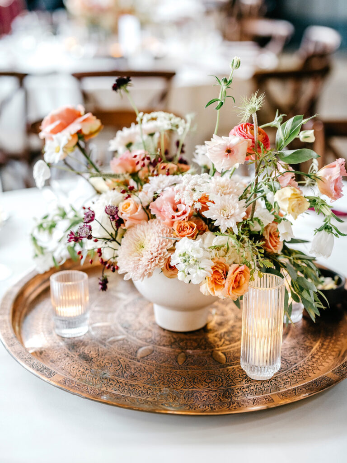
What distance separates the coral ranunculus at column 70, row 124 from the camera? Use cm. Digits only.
128.5
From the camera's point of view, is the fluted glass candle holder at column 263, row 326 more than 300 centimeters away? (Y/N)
N.
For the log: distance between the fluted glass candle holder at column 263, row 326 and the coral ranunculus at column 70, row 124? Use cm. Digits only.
46.8
